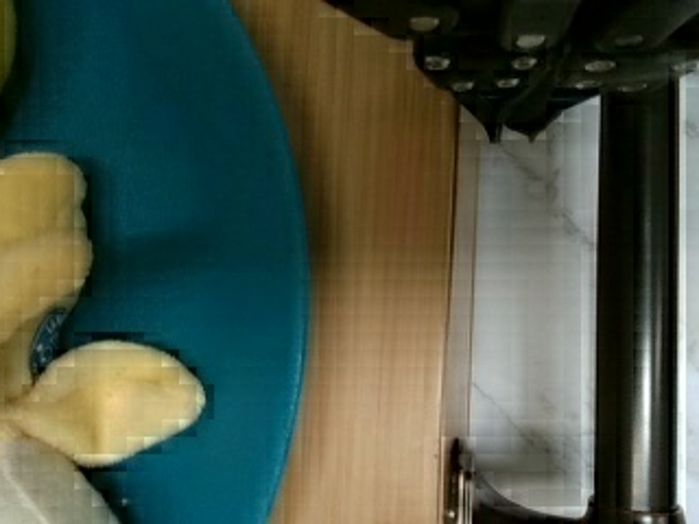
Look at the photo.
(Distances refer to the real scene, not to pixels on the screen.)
dist pixel (348, 361) to pixel (381, 167) ... 1.9 inches
pixel (232, 156) to pixel (18, 219) dist ... 2.0 inches
depth of pixel (40, 225) ... 6.3 inches
pixel (400, 313) depth estimate ... 6.3 inches
camera range to pixel (232, 156) ... 6.3 inches
pixel (348, 361) distance from lens ... 6.3 inches
